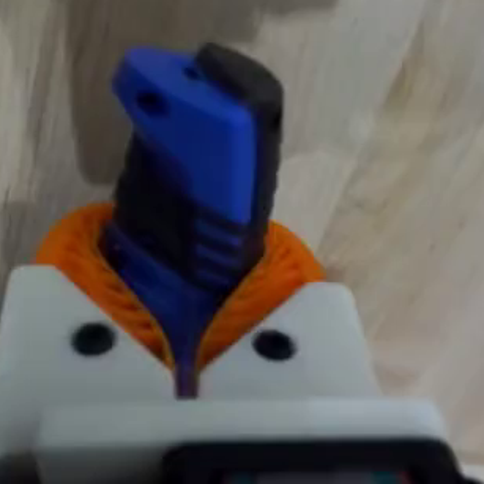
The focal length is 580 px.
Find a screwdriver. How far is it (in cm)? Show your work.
Pixel: (194, 178)
Edge pixels: (113, 214), (267, 225)
Apparent size = sqrt((267 - 113)**2 + (225 - 214)**2) = 154 px
Actual size ~ 4.7 cm
Depth = focal length * actual size / apparent size = 580 * 4.7 / 154 = 17.7 cm
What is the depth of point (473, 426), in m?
0.338
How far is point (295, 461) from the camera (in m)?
0.104
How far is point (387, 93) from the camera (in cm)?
23.7
